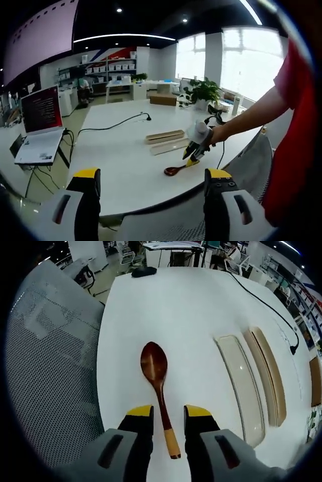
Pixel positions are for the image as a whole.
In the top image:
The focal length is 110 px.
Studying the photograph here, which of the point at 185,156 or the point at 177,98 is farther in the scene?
the point at 177,98

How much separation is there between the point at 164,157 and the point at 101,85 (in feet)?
19.786

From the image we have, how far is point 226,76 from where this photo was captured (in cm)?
224.4

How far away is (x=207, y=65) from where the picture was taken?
269.8 centimetres

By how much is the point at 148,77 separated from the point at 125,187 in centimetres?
647.9

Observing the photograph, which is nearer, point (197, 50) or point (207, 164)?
point (207, 164)

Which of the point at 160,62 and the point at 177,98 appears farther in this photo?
the point at 160,62

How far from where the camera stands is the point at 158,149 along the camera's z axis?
1.722ft

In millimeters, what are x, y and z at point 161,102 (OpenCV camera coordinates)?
(51, -212, 1188)

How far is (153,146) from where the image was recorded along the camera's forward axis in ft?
1.811

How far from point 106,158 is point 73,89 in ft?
14.616

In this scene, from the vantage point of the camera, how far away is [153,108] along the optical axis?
1.084 m

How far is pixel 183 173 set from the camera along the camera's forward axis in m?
0.394

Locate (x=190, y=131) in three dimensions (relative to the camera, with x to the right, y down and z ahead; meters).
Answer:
(0.110, 0.033, 0.340)

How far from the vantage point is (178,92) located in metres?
3.336

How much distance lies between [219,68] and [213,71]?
0.783 ft

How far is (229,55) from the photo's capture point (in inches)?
75.68
